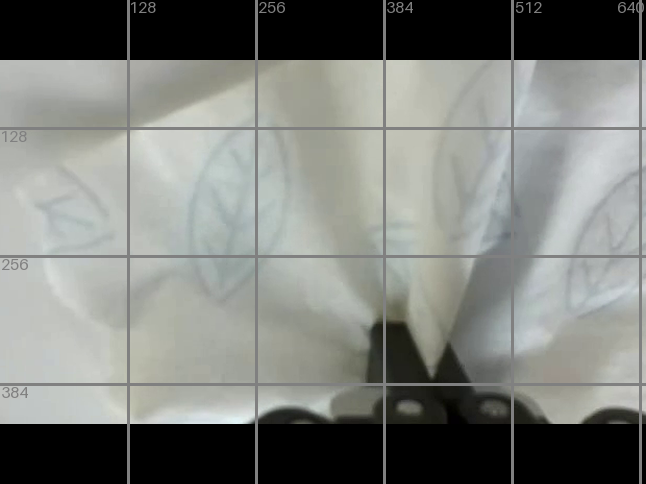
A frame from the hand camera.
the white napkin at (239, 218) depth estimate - 6.2 inches
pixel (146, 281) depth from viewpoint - 6.3 inches
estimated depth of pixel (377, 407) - 5.1 inches
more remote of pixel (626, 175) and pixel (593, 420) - pixel (626, 175)
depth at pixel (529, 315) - 6.7 inches
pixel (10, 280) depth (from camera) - 6.1 inches
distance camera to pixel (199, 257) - 6.3 inches
